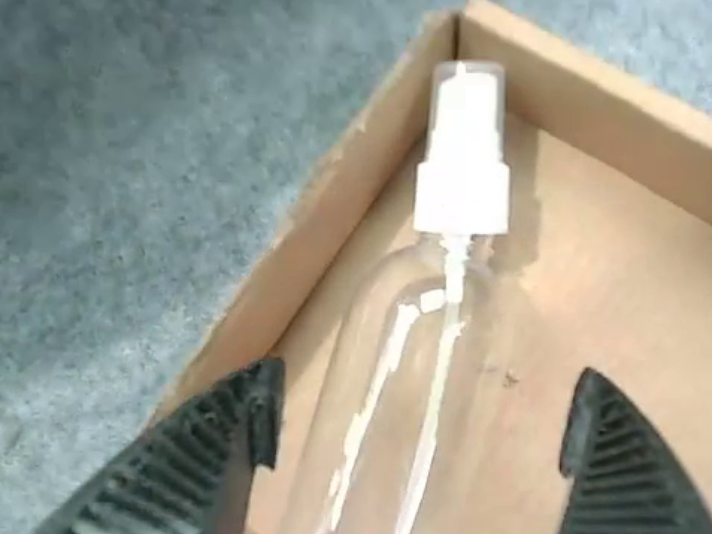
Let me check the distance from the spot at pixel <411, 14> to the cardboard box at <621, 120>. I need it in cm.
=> Roughly 7.5 cm in a straight line.
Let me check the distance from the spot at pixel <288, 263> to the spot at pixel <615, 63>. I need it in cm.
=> Roughly 10.5 cm in a straight line.
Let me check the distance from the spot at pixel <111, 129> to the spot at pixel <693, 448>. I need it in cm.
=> Roughly 18.9 cm in a straight line.
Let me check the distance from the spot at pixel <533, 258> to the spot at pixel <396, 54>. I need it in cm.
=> Roughly 7.2 cm in a straight line.
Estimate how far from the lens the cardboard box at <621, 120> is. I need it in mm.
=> Looks like 153 mm.
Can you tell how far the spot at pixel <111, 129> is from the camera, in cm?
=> Maybe 21.1 cm.
